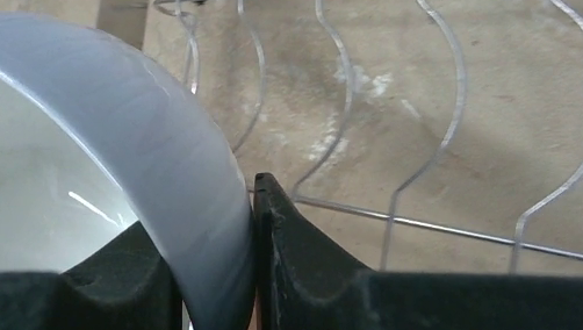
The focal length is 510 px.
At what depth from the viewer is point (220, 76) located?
0.915ft

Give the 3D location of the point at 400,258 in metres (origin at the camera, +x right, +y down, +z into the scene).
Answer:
(0.044, 0.039, 0.221)

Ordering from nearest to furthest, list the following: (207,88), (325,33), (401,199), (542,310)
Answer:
(542,310) < (401,199) < (325,33) < (207,88)

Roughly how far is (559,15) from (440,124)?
5.8 centimetres

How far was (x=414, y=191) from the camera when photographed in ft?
0.722

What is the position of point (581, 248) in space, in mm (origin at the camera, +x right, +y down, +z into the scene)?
(99, 28, 189)

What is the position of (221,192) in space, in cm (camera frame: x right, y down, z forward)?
(-1.5, 0.5, 10.3)

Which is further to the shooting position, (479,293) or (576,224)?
(576,224)

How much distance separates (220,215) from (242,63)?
18.3cm

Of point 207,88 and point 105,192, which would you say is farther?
point 207,88

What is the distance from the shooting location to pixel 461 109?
209mm

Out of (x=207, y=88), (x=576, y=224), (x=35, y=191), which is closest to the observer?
(x=35, y=191)

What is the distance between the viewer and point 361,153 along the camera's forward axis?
0.764 ft

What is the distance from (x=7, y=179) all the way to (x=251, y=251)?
0.097 m

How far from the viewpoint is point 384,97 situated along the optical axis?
0.750ft

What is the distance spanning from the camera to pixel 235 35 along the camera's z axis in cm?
27.5

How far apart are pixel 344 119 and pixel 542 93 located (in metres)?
0.079

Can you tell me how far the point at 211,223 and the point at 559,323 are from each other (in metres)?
0.071

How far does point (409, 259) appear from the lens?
0.219 metres

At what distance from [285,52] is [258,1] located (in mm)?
36

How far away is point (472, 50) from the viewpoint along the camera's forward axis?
0.692ft

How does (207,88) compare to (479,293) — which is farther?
(207,88)

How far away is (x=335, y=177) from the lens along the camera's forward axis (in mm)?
239
